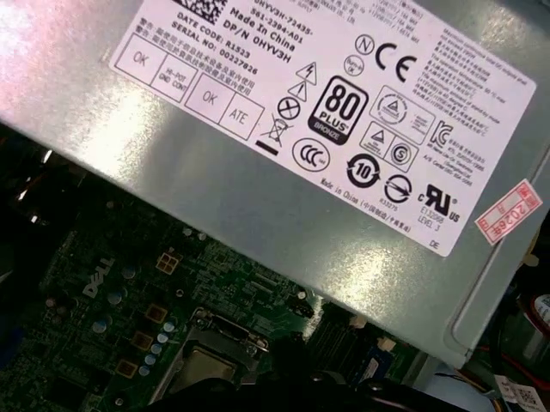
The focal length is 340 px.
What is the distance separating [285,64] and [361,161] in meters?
0.024

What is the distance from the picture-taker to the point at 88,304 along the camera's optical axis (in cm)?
20.0

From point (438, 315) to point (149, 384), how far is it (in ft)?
0.627

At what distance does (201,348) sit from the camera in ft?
0.669

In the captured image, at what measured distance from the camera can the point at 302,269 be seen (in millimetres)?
69

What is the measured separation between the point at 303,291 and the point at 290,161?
15.5 cm

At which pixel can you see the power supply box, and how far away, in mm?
(284, 172), 68 mm

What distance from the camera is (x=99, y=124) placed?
64 mm

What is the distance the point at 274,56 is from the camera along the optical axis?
6.6 centimetres

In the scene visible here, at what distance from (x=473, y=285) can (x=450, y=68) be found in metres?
0.047

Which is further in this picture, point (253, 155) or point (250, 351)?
point (250, 351)

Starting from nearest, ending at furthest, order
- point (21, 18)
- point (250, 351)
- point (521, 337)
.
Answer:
point (21, 18) → point (250, 351) → point (521, 337)

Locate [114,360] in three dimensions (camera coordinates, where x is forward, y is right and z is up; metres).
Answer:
(0.203, -0.097, -0.091)

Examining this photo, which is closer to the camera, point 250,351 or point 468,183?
point 468,183

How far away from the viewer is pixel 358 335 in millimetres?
211

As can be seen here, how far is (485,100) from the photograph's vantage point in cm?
7.2

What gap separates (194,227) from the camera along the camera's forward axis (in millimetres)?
67

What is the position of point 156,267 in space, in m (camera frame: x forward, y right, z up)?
(0.201, -0.070, -0.034)
